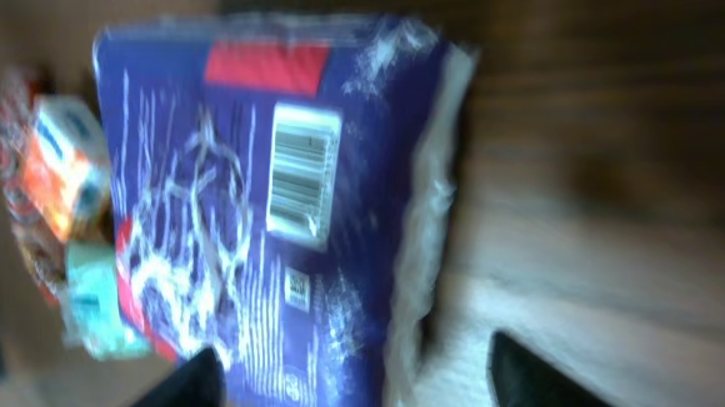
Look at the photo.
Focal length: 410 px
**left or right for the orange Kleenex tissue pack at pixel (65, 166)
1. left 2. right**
1

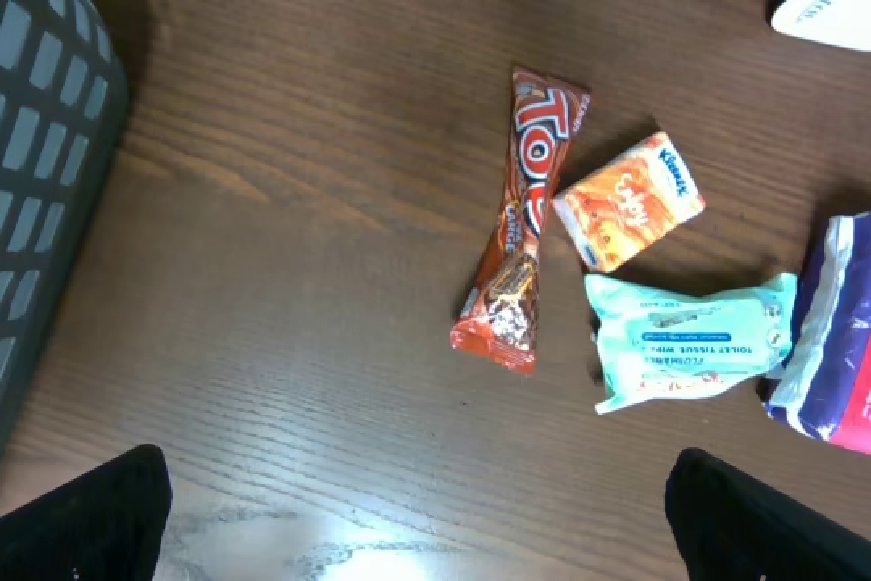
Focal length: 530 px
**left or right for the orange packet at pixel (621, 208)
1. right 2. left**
1

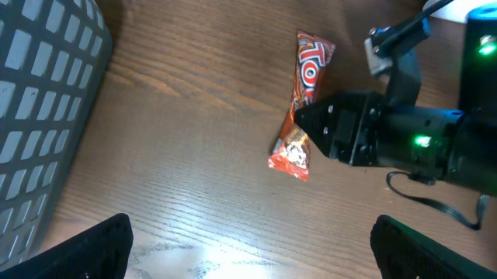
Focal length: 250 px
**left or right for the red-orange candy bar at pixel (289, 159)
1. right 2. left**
1

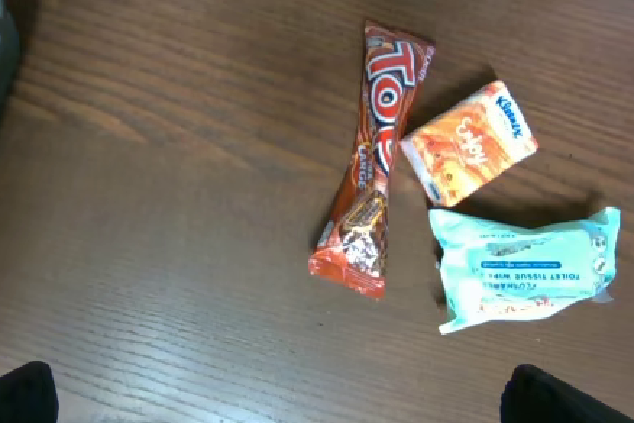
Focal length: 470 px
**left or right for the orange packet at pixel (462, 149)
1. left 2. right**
2

